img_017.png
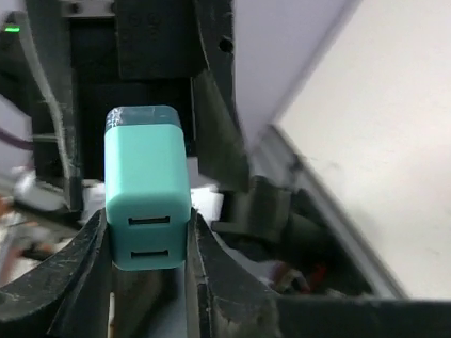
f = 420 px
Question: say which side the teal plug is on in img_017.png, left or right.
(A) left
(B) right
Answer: (A) left

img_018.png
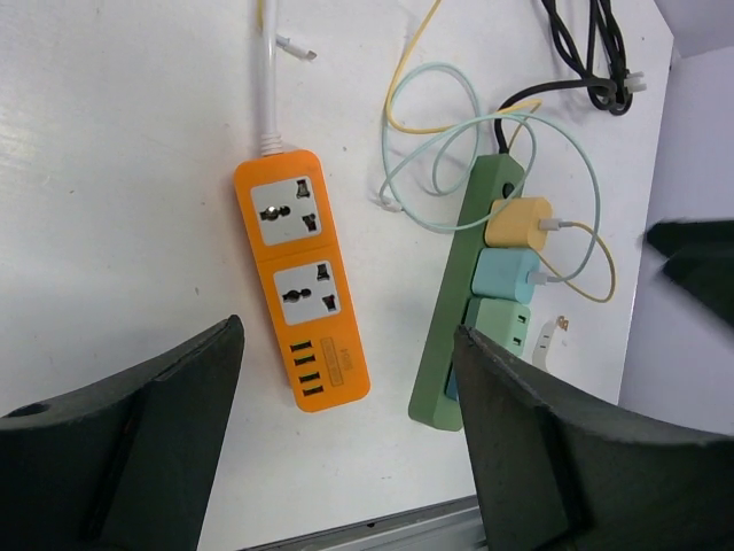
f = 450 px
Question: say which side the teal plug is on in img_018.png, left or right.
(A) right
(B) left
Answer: (A) right

